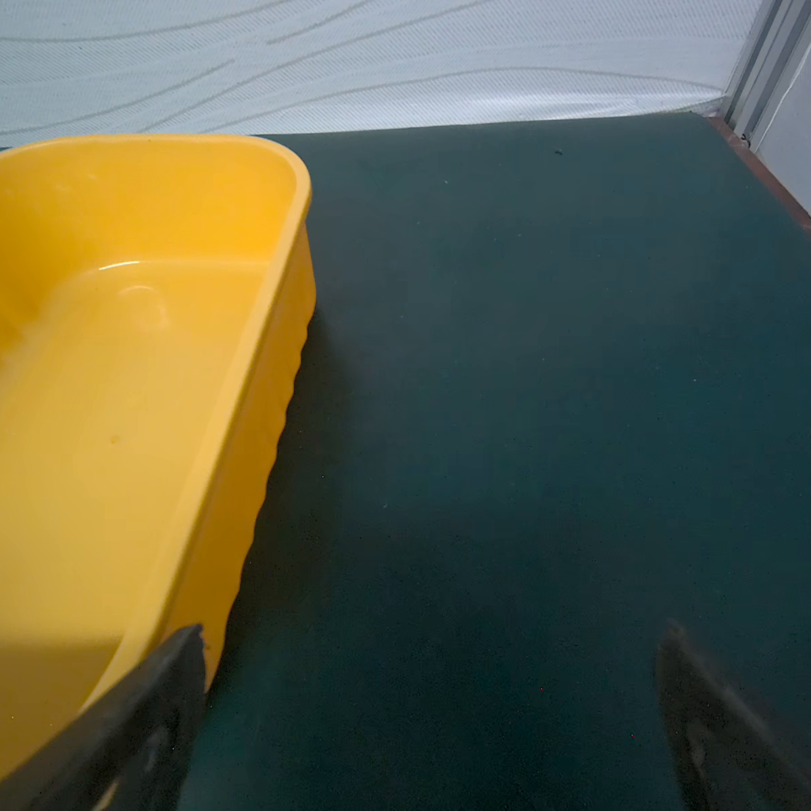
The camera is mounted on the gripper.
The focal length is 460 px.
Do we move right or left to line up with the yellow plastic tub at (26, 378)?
left
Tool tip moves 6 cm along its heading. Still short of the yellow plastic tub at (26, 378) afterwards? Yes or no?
yes
